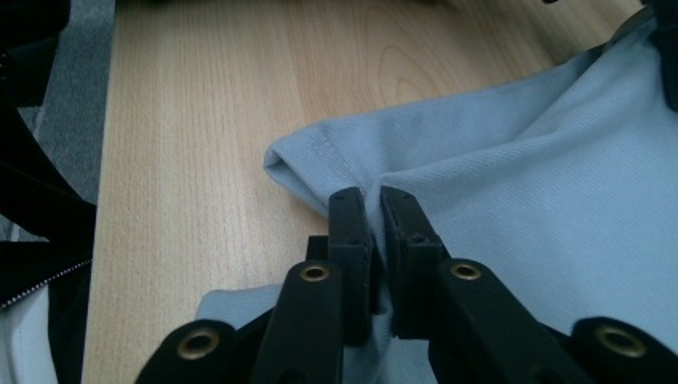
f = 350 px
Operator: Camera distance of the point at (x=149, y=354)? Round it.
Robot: 11 cm.
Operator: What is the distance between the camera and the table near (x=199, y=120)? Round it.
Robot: 15 cm.
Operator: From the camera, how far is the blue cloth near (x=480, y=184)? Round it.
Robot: 11 cm.
